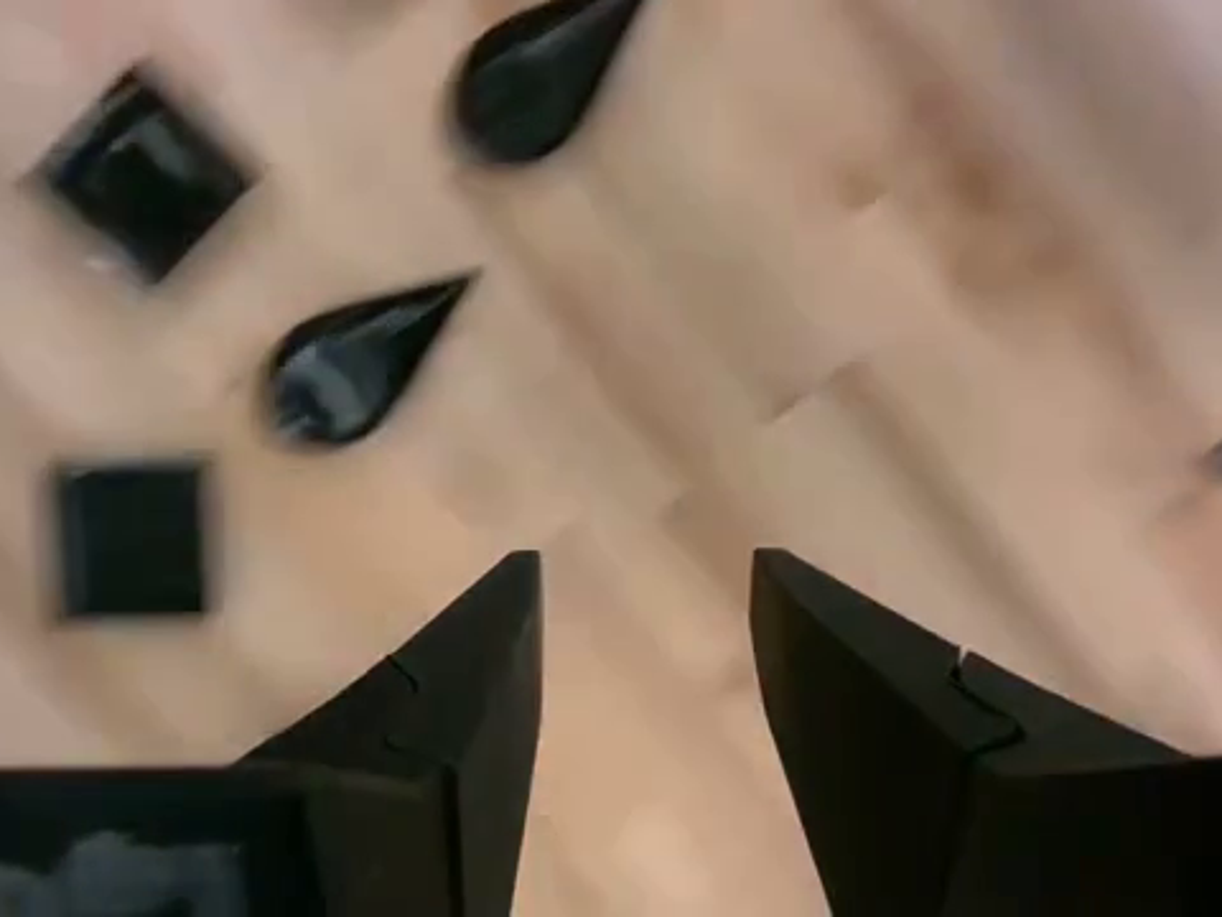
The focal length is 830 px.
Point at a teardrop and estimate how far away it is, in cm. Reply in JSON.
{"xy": [367, 355], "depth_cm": 31.4}
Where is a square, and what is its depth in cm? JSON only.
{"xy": [133, 538], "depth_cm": 32.1}
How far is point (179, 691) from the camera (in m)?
0.330
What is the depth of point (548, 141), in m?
0.314
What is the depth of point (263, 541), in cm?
32.8
